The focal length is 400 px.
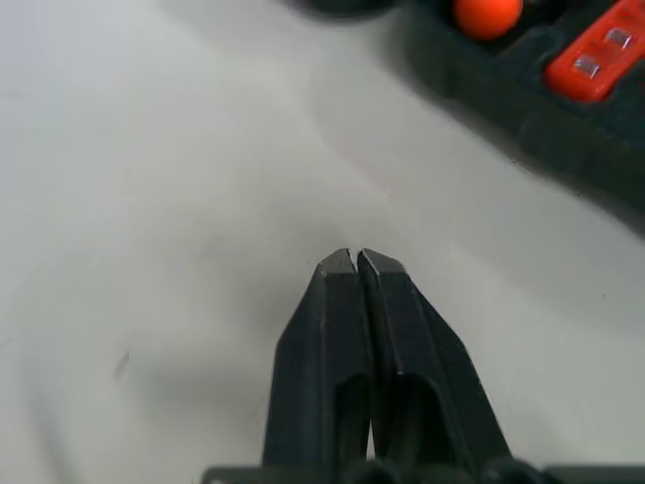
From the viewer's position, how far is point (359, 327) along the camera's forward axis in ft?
0.22

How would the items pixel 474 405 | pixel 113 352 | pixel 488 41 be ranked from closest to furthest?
pixel 474 405 → pixel 113 352 → pixel 488 41

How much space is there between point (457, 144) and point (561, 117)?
3.1 centimetres

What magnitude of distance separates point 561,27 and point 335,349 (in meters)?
0.12

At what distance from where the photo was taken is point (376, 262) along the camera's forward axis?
0.264ft

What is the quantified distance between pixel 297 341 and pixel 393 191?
0.07m

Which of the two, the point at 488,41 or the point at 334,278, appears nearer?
the point at 334,278

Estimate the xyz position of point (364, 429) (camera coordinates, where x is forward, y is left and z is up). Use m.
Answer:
(0.063, -0.007, -0.030)

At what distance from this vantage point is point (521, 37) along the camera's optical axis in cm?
12.2

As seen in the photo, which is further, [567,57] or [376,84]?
[376,84]

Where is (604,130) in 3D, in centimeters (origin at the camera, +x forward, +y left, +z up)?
(10.5, -7.5, 3.0)

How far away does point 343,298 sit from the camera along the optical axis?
71 millimetres

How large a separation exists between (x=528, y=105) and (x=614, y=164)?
2.9 cm

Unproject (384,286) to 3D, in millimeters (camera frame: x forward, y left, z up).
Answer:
(73, -11, -8)

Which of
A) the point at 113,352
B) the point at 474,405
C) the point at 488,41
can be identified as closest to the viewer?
the point at 474,405

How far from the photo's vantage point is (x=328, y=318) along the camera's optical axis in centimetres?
6.8

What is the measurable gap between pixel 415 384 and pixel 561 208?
91 mm

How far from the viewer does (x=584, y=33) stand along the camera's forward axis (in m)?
0.12

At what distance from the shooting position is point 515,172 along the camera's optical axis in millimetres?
127

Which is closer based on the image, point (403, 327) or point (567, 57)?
point (403, 327)

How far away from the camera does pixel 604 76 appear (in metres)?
0.11

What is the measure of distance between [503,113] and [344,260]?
0.271 ft

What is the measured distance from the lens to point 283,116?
0.14 meters
